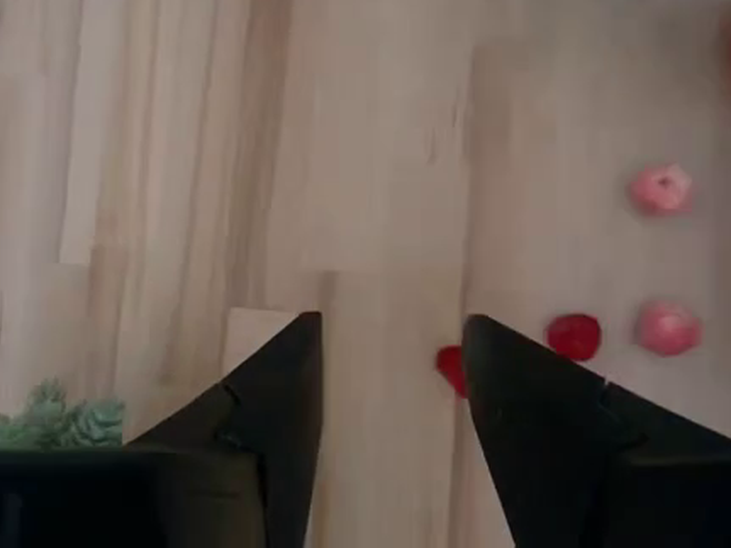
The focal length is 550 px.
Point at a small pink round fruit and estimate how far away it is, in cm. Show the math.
Pixel: (669, 326)
Edge pixels: (664, 356), (673, 302)
Size in pixels = sqrt((673 - 664)^2 + (356 - 302)^2) = 55 px
Actual size: about 2.8 cm
Depth = focal length * actual size / size in pixels = 550 * 2.8 / 55 = 28.0 cm
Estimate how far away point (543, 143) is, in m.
0.30
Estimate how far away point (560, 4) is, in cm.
30.6
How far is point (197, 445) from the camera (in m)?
0.06
